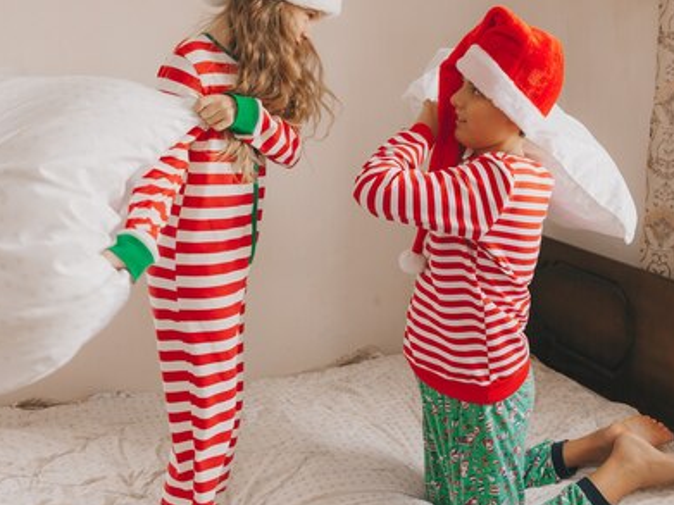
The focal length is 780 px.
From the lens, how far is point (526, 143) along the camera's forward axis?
1.35 metres

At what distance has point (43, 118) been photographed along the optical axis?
41.0 inches

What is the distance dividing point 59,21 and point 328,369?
3.73 ft

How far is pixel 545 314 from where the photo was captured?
2.22m

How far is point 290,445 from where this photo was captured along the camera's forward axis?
1.74m

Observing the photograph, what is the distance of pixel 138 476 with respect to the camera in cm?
166

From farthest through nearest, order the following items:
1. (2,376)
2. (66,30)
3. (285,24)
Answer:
(66,30) > (285,24) > (2,376)

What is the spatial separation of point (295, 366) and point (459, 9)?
3.77ft

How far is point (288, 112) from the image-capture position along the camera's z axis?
137 centimetres

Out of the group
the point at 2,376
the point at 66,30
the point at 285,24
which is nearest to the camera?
the point at 2,376

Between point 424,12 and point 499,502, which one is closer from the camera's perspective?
point 499,502

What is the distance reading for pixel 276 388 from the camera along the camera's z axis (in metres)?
2.08

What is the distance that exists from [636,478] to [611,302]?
58cm

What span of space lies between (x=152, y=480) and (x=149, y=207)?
786 mm

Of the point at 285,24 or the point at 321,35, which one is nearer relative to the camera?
the point at 285,24

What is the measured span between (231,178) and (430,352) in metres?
0.45

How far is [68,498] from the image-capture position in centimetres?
156

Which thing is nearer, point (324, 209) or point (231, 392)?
point (231, 392)

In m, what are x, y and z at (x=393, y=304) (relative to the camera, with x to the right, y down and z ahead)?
(0.17, 0.16, 2.37)

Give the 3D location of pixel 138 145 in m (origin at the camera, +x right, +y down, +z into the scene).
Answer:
(-0.27, -0.14, 1.07)

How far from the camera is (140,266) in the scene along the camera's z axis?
1.01 metres

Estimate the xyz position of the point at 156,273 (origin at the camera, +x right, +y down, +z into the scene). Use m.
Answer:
(-0.30, 0.03, 1.34)

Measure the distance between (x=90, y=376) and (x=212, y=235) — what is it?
3.30 feet
